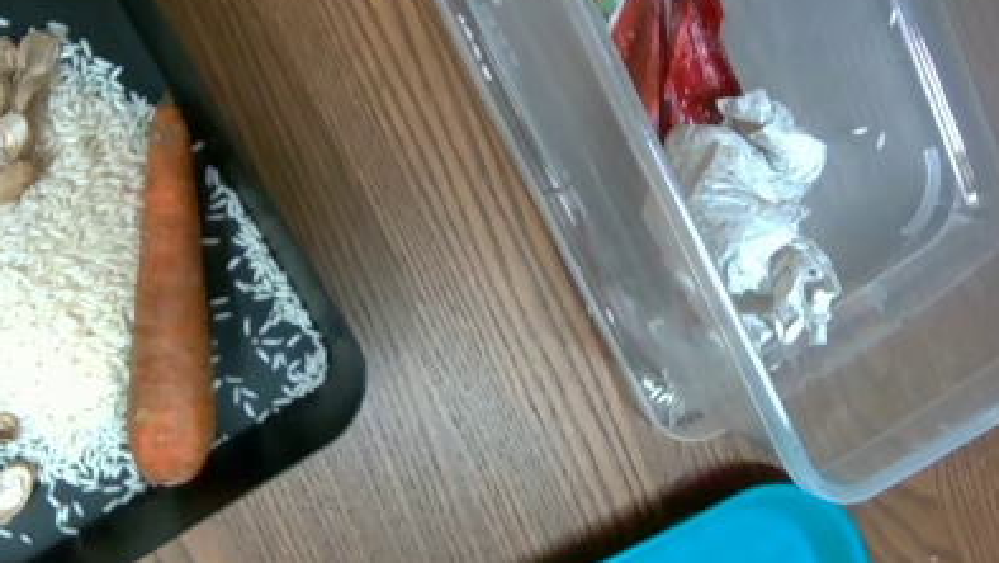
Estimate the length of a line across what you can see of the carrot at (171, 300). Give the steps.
Real size ≈ 12.5 cm
Endpoints: (171, 102), (171, 483)
Size in pixels = 483 - 102 = 381 px
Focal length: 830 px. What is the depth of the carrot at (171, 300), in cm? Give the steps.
Distance from the camera = focal length · real size / size in pixels = 830 · 12.5 / 381 = 27.2 cm
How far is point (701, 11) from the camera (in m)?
0.291
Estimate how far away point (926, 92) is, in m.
0.343
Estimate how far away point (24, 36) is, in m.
0.265
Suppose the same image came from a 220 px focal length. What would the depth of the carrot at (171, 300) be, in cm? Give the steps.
Distance from the camera = focal length · real size / size in pixels = 220 · 12.5 / 381 = 7.2 cm
